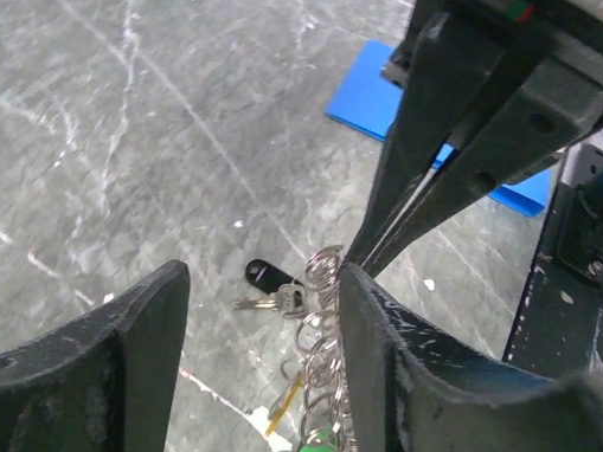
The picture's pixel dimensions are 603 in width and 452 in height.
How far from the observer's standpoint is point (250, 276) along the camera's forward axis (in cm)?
37.1

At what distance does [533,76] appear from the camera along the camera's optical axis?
13.8 cm

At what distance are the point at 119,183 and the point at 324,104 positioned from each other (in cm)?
22.2

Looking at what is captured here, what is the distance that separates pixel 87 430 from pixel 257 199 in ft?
1.146

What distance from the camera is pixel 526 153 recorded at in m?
0.155

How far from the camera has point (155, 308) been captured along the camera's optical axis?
0.108 m

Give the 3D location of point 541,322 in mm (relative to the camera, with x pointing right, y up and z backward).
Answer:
(196, -78, -425)

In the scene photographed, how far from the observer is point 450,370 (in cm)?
7.5

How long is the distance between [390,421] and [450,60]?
0.105 m

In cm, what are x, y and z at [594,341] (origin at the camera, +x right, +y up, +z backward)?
(23.8, -9.4, -42.6)

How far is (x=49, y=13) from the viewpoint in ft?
1.550

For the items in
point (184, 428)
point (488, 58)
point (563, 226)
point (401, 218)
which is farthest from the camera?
point (563, 226)

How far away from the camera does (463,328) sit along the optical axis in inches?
15.81

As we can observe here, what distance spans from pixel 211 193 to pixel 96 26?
22.2 centimetres

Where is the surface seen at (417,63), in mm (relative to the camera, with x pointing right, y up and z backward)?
(34, 48, -152)

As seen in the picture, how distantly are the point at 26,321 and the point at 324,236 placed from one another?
22.0 cm

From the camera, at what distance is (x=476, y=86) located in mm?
145

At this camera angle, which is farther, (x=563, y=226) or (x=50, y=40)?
(x=563, y=226)

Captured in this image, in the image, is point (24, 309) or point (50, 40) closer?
point (24, 309)

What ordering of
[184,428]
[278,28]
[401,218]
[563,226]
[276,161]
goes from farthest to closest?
[278,28] > [563,226] > [276,161] > [184,428] > [401,218]

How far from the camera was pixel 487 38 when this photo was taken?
0.467 feet

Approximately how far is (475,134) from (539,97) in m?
0.030

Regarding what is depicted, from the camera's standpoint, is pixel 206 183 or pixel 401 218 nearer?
pixel 401 218
